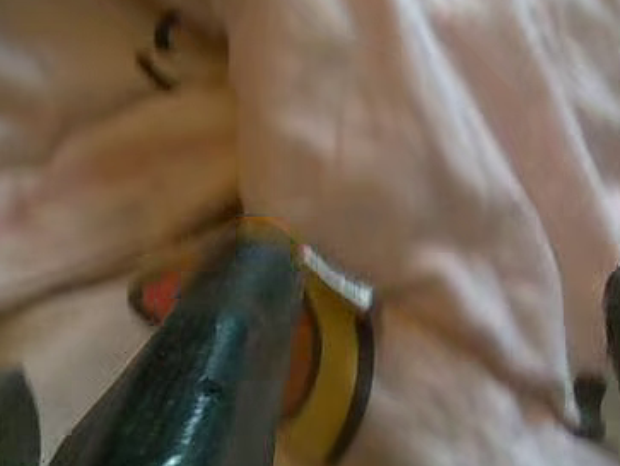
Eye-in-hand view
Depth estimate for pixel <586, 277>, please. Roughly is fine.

20 cm.

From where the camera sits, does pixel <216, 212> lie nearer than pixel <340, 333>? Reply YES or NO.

NO.

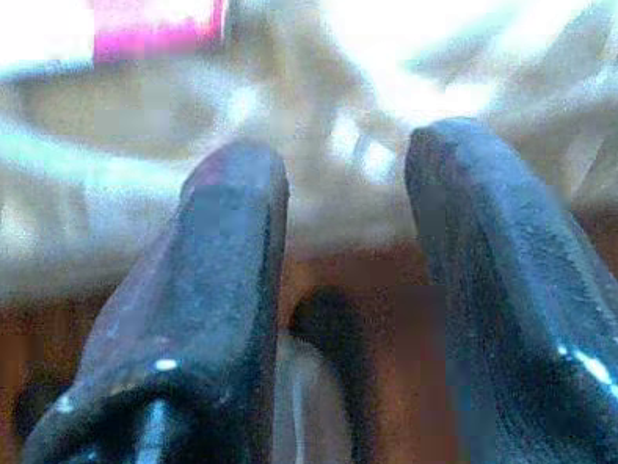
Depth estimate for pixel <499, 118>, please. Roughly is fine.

25 cm.

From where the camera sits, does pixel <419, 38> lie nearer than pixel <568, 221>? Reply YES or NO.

NO.

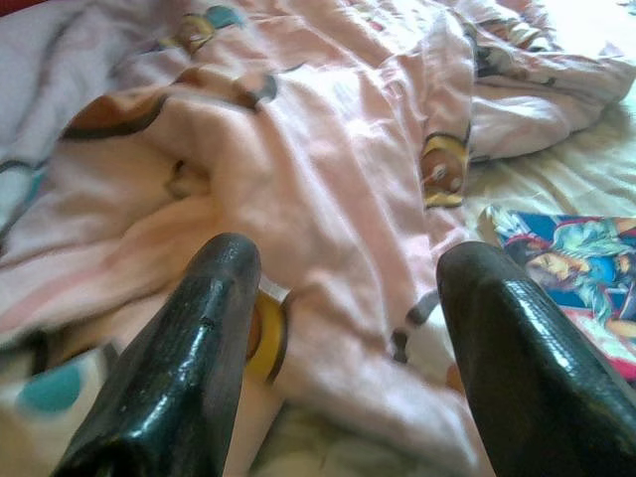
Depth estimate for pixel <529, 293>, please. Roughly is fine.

7 cm.

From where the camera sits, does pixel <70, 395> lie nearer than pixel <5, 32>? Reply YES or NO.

YES.

